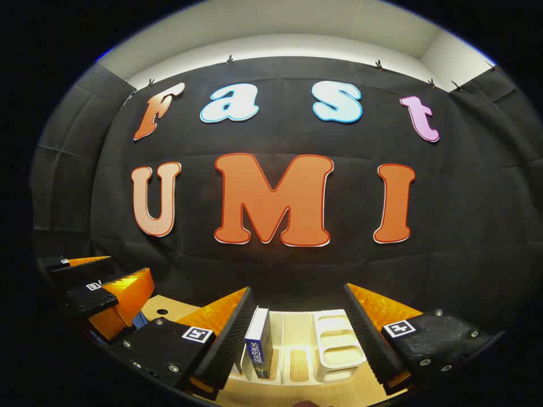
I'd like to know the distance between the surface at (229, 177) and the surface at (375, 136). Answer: 49.2 centimetres.
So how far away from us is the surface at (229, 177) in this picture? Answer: 51.8 centimetres.
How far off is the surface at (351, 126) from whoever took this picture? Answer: 50.5 centimetres.
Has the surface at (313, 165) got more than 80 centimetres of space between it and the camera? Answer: No.
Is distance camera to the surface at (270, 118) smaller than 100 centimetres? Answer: Yes.
